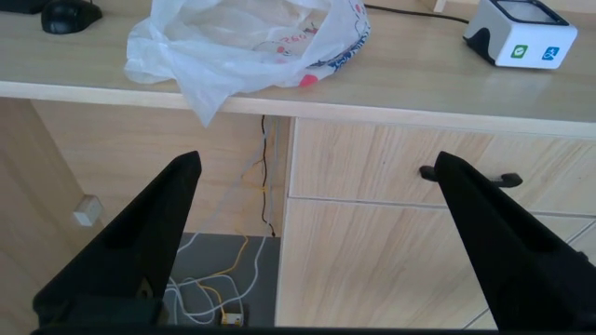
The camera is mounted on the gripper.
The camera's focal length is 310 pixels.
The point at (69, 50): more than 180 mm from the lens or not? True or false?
True
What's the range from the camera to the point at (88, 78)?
Seen from the camera, the point at (88, 78) lies at a depth of 330 mm.
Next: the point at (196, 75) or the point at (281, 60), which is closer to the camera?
Between the point at (281, 60) and the point at (196, 75), the nearer to the camera turns out to be the point at (196, 75).
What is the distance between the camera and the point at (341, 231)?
The point at (341, 231) lies at roughly 476 mm from the camera.
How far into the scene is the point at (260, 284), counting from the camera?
The distance between the lens and the point at (260, 284) is 1139 mm.
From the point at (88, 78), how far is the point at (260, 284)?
As the crow flies, the point at (88, 78) to the point at (260, 284) is 962 mm.
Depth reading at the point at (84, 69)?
The image puts the point at (84, 69) at a depth of 344 mm.
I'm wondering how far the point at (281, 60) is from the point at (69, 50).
The direct distance between the point at (69, 50) and the point at (281, 60) works out to 274 mm.
